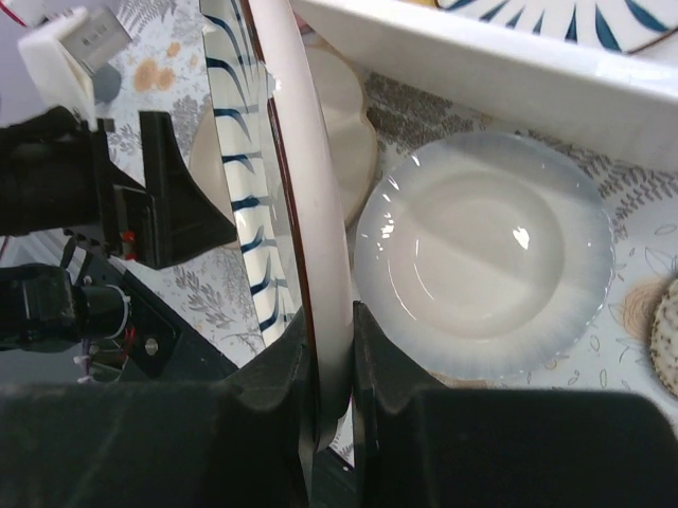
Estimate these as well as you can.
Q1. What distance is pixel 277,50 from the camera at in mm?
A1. Looking through the camera, pixel 277,50 is about 90 millimetres away.

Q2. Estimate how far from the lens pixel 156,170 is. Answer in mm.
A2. Pixel 156,170 lies at roughly 258 millimetres from the camera.

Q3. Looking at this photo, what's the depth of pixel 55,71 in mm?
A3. The distance between the lens and pixel 55,71 is 243 millimetres.

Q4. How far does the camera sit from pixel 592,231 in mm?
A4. The image puts pixel 592,231 at a depth of 270 millimetres.

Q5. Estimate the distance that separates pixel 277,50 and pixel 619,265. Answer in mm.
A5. The vector from pixel 277,50 to pixel 619,265 has a length of 297 millimetres.

